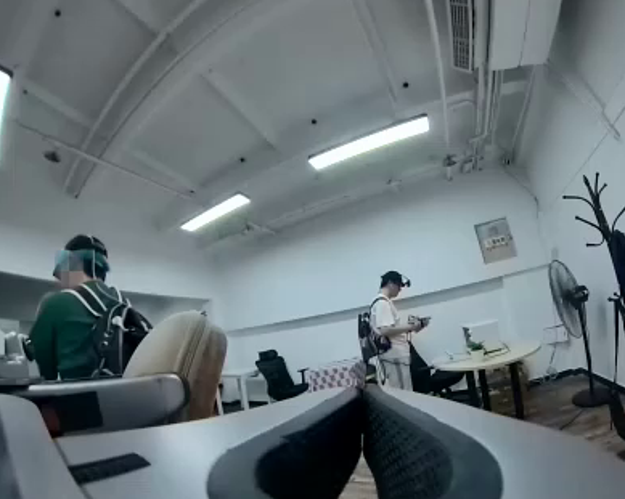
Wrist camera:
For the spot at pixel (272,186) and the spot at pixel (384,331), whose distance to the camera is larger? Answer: The spot at pixel (272,186)
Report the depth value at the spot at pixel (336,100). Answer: 2.71 m
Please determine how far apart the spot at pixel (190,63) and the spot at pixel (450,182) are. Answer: 3.76 m
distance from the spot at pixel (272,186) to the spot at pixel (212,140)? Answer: 1.21 m
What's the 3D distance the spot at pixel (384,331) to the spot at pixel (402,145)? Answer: 2.66 m
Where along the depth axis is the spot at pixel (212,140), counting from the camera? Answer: 3.18 m
